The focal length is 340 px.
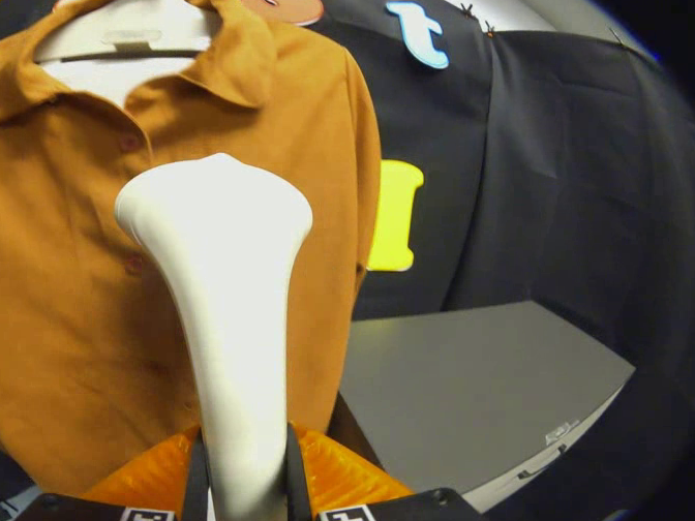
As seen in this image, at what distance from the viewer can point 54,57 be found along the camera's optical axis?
13.3 cm

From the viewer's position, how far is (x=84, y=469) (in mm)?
187

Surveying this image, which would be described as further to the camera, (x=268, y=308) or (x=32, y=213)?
(x=32, y=213)

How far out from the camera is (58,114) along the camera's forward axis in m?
0.137

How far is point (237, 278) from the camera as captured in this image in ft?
0.387

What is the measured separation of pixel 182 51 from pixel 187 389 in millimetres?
308

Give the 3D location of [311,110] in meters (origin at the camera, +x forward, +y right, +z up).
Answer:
(0.238, -0.020, 0.133)

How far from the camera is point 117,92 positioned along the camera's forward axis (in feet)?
0.517

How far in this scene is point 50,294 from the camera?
167 mm

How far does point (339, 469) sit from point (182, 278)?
3.89 inches

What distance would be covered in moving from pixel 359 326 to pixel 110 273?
1.091 feet

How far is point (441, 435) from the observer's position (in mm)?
269

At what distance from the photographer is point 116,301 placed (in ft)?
0.642

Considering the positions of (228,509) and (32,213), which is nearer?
(228,509)

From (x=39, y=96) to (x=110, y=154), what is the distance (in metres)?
0.072

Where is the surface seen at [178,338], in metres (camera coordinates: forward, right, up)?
(0.224, -0.124, -0.067)

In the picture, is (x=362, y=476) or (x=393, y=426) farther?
(x=393, y=426)
